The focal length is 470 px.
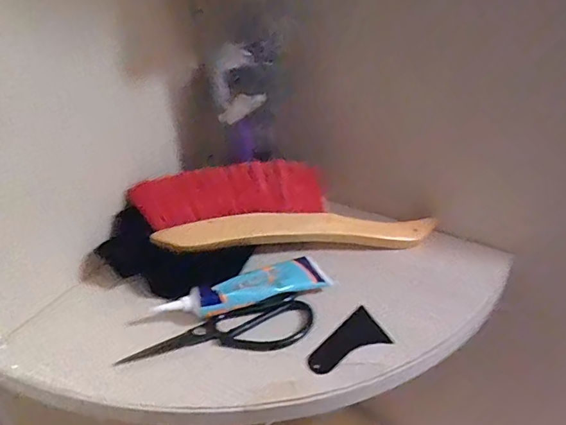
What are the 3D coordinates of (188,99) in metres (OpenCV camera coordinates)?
(-0.115, -0.138, 0.579)

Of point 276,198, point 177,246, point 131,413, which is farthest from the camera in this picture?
point 276,198

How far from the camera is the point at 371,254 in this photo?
56.9 centimetres

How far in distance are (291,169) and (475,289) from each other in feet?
0.842

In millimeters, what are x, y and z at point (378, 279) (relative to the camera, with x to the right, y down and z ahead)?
(110, 78, 549)

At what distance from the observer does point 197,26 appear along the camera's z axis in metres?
0.542

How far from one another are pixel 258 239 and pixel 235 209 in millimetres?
45

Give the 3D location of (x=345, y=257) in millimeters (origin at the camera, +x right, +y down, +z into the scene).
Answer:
(75, 53, 565)

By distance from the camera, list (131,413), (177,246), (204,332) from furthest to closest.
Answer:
(177,246)
(204,332)
(131,413)

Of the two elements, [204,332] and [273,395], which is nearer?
[273,395]

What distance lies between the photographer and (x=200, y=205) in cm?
54.6

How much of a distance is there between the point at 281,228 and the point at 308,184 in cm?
7.4

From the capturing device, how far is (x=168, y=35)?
21.98 inches

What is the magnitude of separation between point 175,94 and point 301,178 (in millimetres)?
186

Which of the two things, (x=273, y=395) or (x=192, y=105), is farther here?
(x=192, y=105)

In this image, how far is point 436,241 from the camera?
0.598m

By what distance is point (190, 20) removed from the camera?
0.540m

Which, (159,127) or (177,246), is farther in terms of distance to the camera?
(159,127)

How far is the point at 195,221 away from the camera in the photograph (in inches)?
21.23

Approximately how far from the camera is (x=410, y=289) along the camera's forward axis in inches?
21.18

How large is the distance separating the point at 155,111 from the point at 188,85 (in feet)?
0.172

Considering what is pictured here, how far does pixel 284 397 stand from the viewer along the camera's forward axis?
0.418 m

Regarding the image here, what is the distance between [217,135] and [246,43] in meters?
0.119
